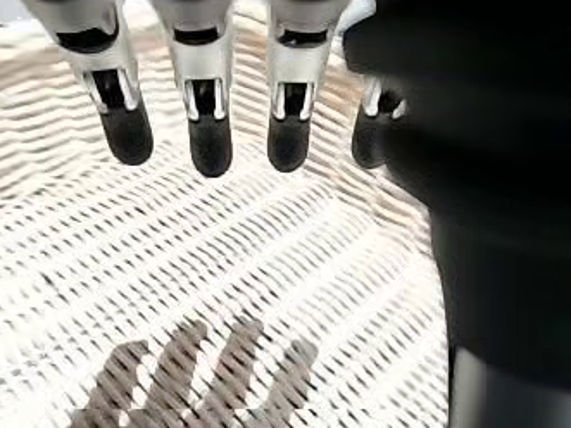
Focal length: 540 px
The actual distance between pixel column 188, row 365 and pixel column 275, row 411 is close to 3.9cm.
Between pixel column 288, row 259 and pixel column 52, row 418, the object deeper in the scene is pixel column 288, row 259.
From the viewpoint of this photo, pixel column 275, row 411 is 20.2cm away.
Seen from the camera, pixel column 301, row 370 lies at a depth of 22.1cm.
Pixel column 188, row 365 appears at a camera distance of 20.8cm.
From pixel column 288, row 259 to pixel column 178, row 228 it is 5.8cm.
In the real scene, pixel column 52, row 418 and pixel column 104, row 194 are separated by 12.8cm, point to point.
